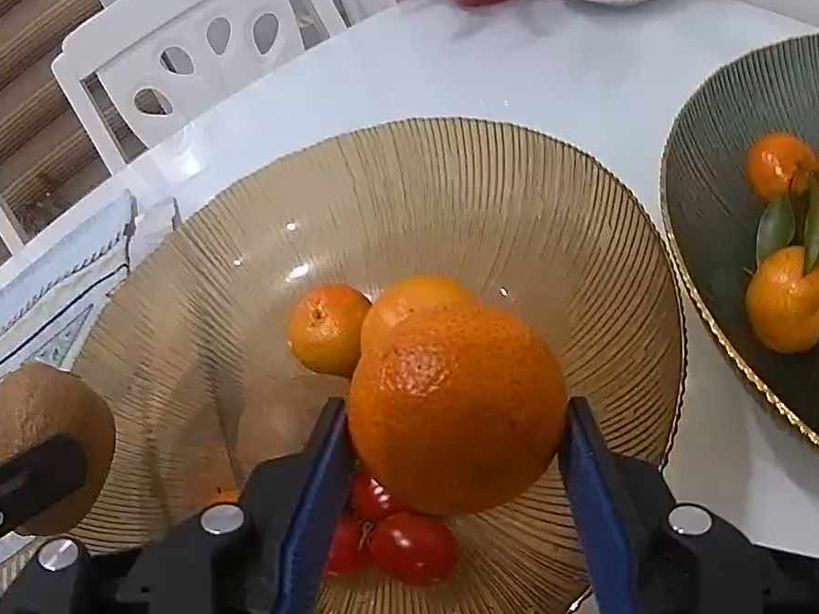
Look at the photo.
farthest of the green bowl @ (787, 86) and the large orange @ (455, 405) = the green bowl
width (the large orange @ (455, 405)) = 0.04 m
